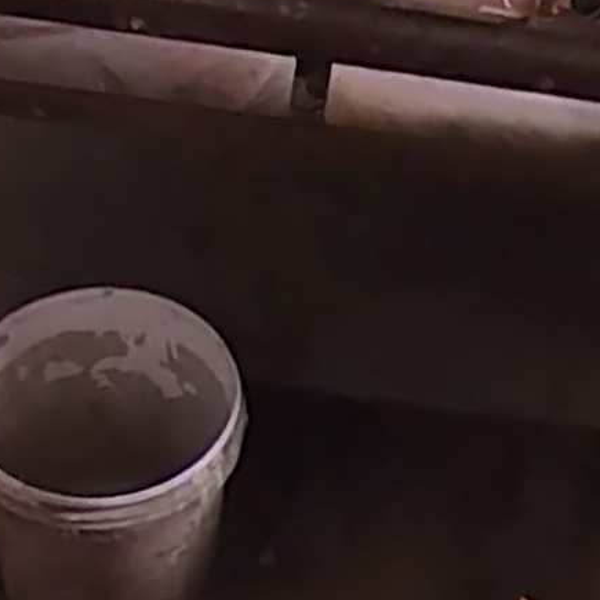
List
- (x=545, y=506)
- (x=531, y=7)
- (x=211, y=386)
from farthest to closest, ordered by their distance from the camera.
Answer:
(x=545, y=506), (x=211, y=386), (x=531, y=7)

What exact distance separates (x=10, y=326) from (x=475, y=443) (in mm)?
632

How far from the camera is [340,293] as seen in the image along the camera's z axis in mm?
1263

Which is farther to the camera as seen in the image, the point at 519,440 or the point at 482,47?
the point at 519,440

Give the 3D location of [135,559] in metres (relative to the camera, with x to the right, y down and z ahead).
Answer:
(-0.174, 0.274, 1.160)

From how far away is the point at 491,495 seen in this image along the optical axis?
4.881 ft

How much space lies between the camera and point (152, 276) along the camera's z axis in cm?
125.1

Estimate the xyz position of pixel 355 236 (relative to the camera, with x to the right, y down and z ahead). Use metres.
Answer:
(0.062, -0.072, 1.216)

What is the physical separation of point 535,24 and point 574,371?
501 mm

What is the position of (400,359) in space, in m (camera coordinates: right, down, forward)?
(0.123, 0.072, 1.329)

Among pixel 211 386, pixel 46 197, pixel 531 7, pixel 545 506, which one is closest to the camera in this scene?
pixel 531 7

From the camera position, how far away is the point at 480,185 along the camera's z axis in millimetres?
1185

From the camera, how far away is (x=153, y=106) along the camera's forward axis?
1133 mm

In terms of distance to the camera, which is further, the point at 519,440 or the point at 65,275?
the point at 519,440

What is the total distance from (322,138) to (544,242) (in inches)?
11.58

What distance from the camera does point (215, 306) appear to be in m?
1.275

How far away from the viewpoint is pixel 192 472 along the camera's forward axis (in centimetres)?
109.4

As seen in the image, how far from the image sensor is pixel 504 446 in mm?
1465

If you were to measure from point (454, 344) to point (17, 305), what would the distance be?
1.707 ft

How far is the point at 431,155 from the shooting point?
1.155 meters

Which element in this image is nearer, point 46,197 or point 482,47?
point 482,47

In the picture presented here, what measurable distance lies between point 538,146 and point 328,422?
449mm

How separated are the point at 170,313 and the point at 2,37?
2.704ft
